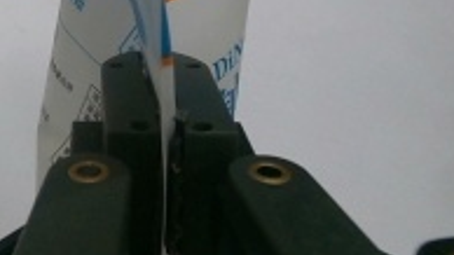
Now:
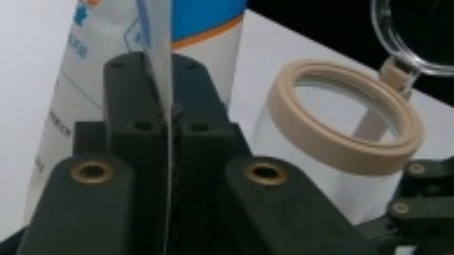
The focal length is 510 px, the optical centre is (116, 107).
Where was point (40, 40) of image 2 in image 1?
[310, 8]
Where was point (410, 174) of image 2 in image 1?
out of view
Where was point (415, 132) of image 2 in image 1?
out of view
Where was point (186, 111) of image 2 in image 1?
on the gripper
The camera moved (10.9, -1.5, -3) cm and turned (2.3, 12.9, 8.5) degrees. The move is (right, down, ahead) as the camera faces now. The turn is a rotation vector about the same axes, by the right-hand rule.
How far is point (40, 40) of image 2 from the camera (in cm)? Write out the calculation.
In image 1: (310, 8)
Lens distortion: small
Without the rotation = (310, 8) rotated by (-2.3, -12.9, -8.5) degrees = (173, 16)
Disparity in x = 173 − 40 = 133 px
Pixels from centre = 173 − 116 = 57 px
Depth = (focal length × move right − pixels from centre × move ahead) / disparity = (510 × 10.9 − 57 × (-3)) / 133 = (5559 − (-171)) / 133 = 5730 / 133 = 43.1 cm
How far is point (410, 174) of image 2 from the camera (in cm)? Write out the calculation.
In image 1: out of view, so can't triangulate
Depth by eye ≈ 20.7 cm
